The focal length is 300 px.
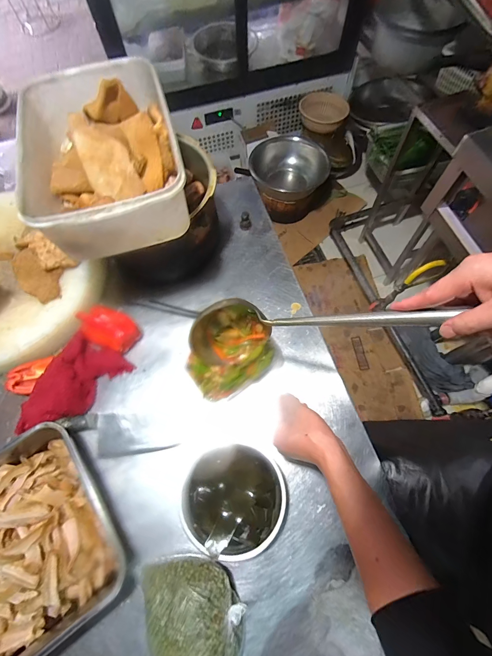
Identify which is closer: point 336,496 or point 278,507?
point 336,496

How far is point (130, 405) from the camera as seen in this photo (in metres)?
0.545

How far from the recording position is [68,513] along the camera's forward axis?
1.434ft

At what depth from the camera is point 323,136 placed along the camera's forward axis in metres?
1.518

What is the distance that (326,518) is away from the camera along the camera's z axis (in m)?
0.461

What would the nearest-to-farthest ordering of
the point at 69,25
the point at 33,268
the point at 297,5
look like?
the point at 33,268 → the point at 297,5 → the point at 69,25

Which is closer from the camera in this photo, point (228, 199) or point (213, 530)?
point (213, 530)

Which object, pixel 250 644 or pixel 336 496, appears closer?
pixel 336 496

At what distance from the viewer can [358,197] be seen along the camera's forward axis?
1.720 m

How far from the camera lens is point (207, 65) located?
1203mm

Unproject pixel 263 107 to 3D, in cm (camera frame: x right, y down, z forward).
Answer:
(8.2, -103.5, 140.2)

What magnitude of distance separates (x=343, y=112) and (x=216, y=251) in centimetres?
130.3

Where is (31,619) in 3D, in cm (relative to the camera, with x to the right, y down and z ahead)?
(-28.3, 38.4, 39.4)

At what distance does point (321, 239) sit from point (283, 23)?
0.884m

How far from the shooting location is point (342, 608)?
0.387 m

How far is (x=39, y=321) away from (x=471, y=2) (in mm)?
1117

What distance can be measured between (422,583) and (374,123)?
166.7cm

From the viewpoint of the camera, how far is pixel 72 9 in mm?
1480

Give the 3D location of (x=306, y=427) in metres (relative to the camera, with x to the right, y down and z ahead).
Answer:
(0.080, 0.131, 0.397)

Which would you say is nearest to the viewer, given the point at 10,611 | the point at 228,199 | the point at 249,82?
the point at 10,611

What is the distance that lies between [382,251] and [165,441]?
1421mm

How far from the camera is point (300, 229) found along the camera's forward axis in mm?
1644

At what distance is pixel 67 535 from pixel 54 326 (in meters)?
0.331
